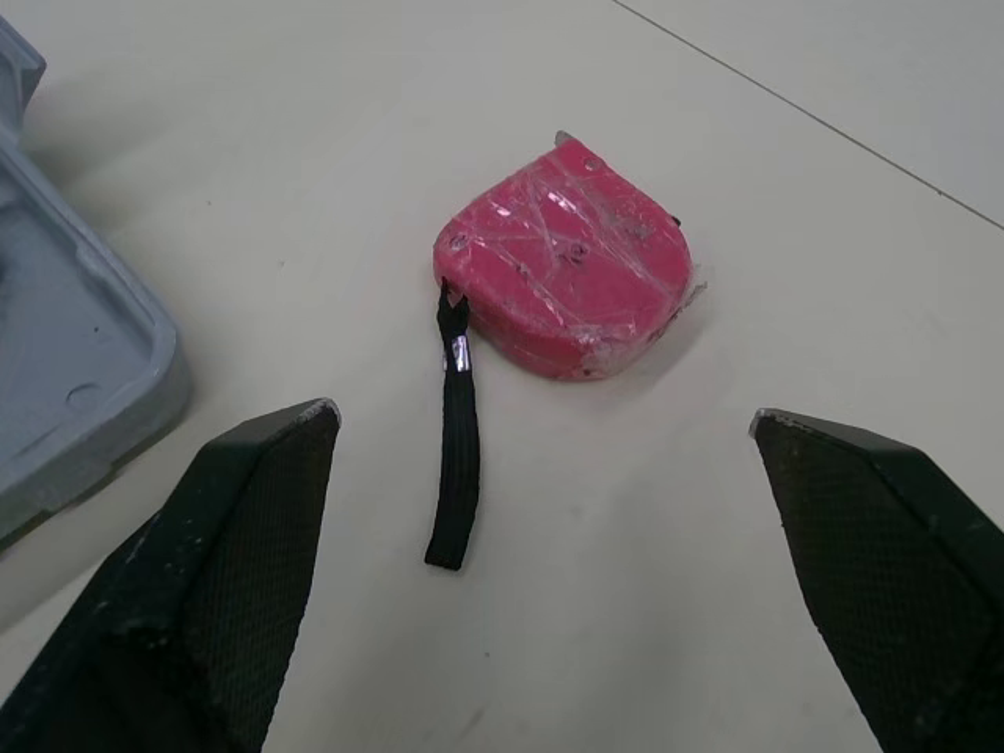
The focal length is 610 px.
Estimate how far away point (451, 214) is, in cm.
17.9
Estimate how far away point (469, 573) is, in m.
0.130
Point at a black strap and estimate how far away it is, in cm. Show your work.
Position in the image: (461, 443)
Edge pixels: (450, 568), (463, 299)
Apparent span = √((463 - 450)² + (568 - 299)²) = 269 px
True span ≈ 6.5 cm
Depth = focal length × true span / apparent span = 610 × 6.5 / 269 = 14.7 cm
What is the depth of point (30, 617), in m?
0.115
